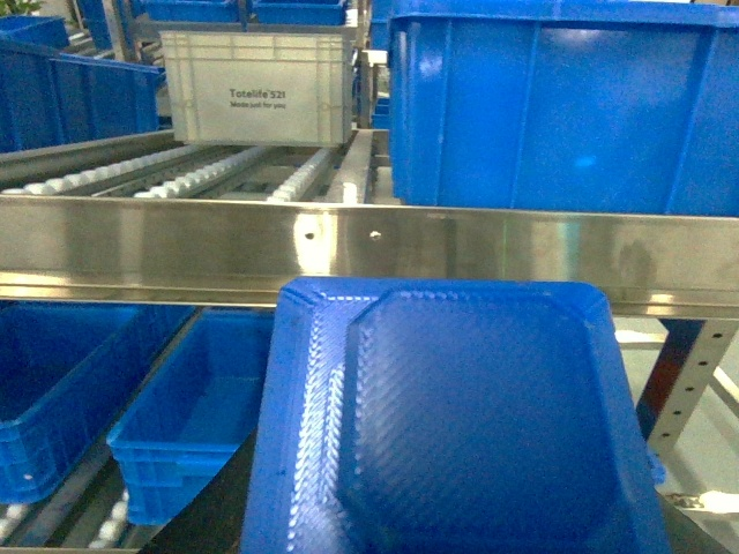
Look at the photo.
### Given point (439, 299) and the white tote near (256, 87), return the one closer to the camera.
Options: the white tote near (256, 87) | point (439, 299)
point (439, 299)

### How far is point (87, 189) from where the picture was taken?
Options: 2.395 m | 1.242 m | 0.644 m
0.644 m

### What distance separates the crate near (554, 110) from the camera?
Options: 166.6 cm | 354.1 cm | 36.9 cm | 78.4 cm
36.9 cm

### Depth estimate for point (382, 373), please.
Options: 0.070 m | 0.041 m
0.070 m

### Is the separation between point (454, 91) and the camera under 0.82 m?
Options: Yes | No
Yes

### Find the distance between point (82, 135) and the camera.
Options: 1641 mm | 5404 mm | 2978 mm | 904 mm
904 mm

